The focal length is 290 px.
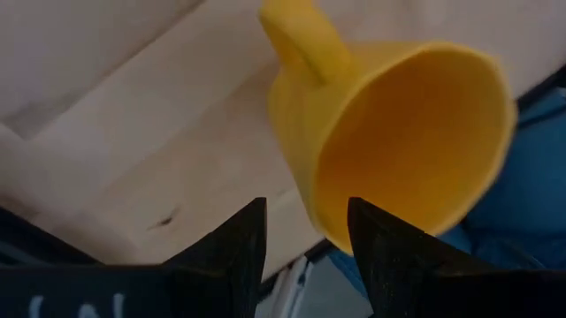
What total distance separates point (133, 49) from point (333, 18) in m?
0.12

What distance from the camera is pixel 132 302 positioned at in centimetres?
3.5

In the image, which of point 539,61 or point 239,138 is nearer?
point 239,138

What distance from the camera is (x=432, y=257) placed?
6.2 cm

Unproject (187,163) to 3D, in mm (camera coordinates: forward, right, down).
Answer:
(194, -66, 1)

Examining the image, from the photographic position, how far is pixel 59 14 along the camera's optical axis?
137mm

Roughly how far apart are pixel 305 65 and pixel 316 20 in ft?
0.06

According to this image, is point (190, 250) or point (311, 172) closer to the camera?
point (190, 250)

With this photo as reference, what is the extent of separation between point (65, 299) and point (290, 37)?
0.09m

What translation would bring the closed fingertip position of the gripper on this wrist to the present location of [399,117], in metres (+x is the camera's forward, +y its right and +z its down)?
(0.038, 0.049, -0.042)

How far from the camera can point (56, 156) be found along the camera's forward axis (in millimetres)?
166

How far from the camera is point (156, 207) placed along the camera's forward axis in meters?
0.20

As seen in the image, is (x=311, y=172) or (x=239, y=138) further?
(x=239, y=138)

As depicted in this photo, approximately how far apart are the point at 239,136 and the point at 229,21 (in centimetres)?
7.1

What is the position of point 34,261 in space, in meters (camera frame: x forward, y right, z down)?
(0.178, -0.158, 0.063)

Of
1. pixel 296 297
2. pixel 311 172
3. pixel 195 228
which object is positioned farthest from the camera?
pixel 296 297

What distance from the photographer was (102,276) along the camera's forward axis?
3.4cm

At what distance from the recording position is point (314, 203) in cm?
10.4

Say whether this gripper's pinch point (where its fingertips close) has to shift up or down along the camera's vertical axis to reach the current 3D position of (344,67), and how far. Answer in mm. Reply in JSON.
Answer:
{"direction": "up", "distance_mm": 51}

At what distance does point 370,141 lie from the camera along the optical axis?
0.525ft

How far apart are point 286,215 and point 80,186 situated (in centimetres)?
14.8

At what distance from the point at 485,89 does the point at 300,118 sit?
74 millimetres

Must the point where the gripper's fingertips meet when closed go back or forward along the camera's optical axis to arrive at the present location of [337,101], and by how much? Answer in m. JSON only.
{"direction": "back", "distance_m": 0.020}

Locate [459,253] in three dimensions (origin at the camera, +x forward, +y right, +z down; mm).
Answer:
(64, 39, 21)

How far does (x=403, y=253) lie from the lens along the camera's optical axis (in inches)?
2.59

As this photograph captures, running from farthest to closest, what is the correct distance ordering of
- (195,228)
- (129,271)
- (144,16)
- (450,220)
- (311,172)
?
(195,228) → (144,16) → (450,220) → (311,172) → (129,271)

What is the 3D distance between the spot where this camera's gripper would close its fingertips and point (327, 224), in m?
0.01
